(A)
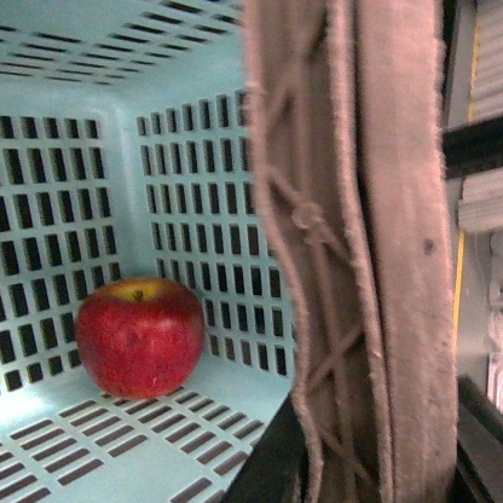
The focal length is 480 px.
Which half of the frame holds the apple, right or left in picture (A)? left
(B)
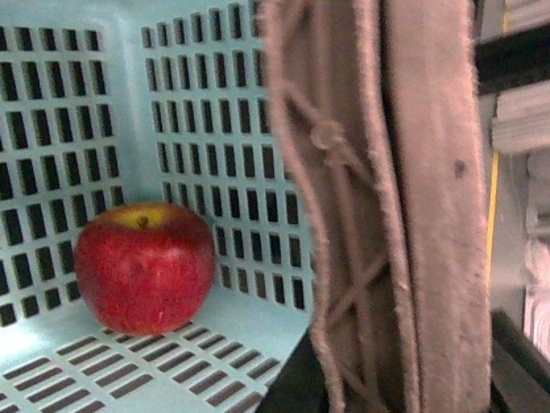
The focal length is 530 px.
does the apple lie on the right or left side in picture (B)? left
